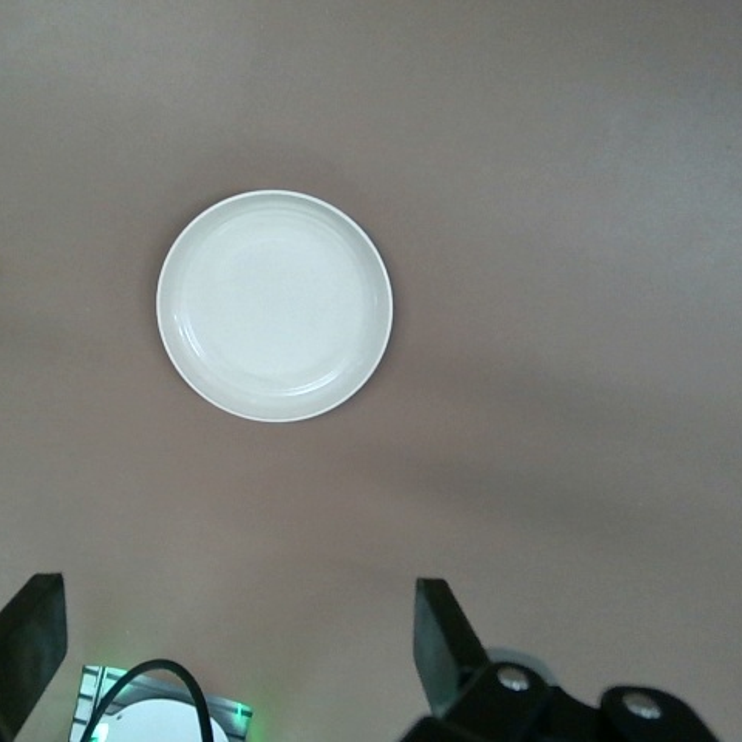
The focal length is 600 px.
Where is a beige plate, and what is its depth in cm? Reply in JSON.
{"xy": [277, 303], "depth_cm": 52.0}
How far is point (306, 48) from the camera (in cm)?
46.0
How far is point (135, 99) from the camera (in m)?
0.480
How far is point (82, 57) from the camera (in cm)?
47.2
